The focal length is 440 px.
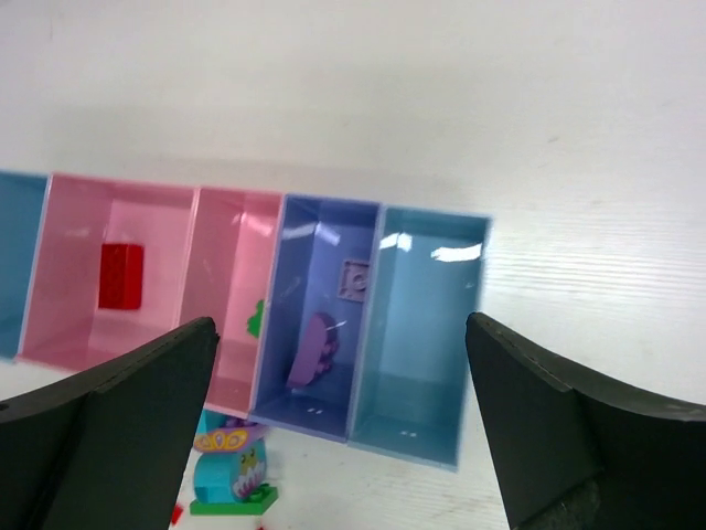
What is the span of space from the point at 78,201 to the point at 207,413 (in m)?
0.237

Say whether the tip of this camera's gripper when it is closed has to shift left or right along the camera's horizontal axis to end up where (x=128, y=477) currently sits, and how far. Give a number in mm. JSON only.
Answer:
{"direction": "left", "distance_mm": 43}

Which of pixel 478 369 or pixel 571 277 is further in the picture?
pixel 571 277

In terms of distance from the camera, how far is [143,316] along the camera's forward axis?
0.423 m

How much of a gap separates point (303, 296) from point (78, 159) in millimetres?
300

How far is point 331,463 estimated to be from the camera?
0.370m

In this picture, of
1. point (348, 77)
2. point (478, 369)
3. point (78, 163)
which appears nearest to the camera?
point (478, 369)

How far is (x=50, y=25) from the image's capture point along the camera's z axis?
48.8 centimetres

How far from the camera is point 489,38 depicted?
36.8 centimetres

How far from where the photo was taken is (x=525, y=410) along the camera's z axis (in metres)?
0.097

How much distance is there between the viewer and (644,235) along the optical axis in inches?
12.86

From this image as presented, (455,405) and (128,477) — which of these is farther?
(455,405)

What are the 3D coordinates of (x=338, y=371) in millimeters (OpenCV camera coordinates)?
(-15, 88, 372)

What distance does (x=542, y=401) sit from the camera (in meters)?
0.088

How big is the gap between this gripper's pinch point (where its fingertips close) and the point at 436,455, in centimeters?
18.5

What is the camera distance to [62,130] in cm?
47.2

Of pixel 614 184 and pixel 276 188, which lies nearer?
pixel 614 184

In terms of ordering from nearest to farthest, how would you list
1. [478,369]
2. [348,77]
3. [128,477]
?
[128,477] < [478,369] < [348,77]

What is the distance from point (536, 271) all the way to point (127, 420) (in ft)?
1.040

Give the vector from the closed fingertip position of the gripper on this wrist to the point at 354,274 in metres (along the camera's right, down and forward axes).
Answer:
(0.005, -0.014, 0.212)

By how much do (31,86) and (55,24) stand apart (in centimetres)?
7.5

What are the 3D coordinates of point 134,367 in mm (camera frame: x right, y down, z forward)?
(-50, 23, 99)

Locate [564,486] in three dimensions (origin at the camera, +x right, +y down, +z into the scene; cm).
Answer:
(3.8, 4.0, 7.9)

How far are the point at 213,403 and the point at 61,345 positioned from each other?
194 mm

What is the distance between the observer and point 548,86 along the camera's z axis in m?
0.353

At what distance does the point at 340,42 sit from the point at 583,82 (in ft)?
0.696

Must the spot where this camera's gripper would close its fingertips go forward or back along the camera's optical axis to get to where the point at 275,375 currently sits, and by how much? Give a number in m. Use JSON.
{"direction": "forward", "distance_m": 0.193}
